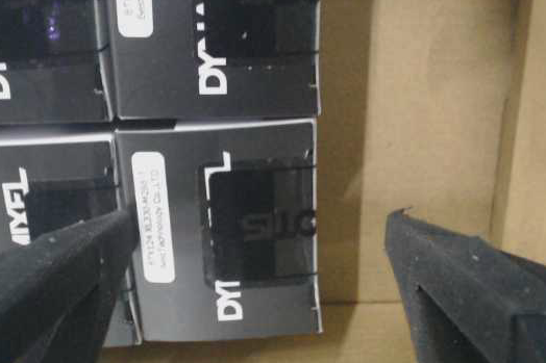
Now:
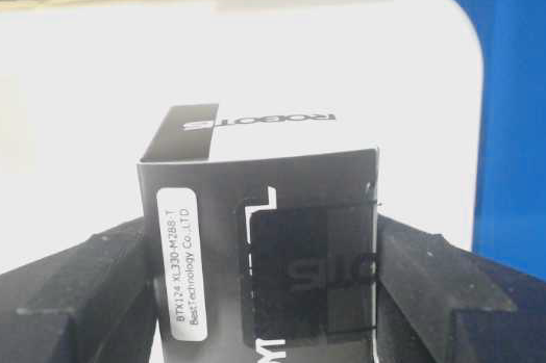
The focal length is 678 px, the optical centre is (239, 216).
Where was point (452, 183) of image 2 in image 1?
out of view
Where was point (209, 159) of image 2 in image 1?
moved
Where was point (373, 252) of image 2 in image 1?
moved
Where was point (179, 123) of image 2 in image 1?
out of view
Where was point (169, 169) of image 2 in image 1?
moved
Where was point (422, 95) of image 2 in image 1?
out of view
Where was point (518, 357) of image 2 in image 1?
on the gripper
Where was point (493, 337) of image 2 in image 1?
on the gripper
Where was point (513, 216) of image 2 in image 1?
out of view
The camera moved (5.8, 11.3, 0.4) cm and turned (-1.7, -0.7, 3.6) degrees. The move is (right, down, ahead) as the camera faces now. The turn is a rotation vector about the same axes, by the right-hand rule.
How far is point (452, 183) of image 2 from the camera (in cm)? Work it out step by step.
Same point in image 1: out of view, so can't triangulate
Depth ≈ 21.8 cm
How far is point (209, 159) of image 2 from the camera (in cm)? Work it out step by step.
Same point in image 1: it moved, so can't triangulate
Depth ≈ 12.8 cm
